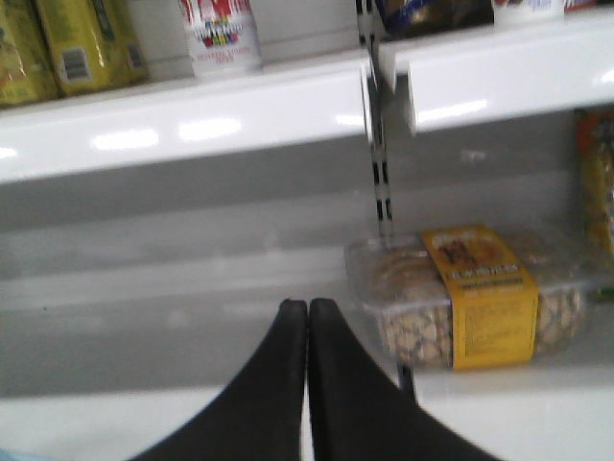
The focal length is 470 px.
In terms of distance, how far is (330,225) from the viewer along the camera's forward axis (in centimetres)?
63.8

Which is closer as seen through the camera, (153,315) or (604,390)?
(604,390)

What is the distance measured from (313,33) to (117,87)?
23.0cm

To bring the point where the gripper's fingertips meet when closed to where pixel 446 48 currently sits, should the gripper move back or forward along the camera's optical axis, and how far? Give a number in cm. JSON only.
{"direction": "forward", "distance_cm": 8.9}

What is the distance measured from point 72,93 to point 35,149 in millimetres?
252

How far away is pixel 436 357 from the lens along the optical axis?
0.450m

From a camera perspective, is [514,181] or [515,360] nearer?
[515,360]

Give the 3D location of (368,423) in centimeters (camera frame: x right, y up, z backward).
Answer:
(0.9, -2.9, -6.7)

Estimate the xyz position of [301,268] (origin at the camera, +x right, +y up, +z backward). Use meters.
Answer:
(-0.008, -0.075, -0.665)

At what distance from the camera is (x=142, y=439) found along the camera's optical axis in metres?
0.440

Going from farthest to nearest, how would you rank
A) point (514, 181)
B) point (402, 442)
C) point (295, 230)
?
point (295, 230)
point (514, 181)
point (402, 442)

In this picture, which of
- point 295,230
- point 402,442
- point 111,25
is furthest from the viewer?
point 295,230

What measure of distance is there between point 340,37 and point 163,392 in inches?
17.36

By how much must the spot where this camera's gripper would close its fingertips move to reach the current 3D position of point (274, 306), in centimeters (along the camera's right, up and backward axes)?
(-4.3, -9.2, -50.7)

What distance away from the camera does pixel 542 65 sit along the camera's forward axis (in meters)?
0.197

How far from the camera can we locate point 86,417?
48.2cm

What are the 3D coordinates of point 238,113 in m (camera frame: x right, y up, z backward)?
(-0.035, 0.051, -0.239)

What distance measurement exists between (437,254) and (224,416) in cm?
43.6

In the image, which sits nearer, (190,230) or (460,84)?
(460,84)

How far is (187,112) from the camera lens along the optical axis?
9.55 inches

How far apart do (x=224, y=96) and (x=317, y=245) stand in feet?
1.403

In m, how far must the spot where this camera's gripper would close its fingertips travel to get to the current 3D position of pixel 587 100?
0.159

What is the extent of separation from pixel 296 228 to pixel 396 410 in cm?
57.5

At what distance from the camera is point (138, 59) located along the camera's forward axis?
1.838 ft

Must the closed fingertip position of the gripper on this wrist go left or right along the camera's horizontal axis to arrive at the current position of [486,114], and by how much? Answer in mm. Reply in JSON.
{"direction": "right", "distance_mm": 76}

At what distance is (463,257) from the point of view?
1.518 feet

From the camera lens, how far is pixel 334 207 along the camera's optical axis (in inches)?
24.74
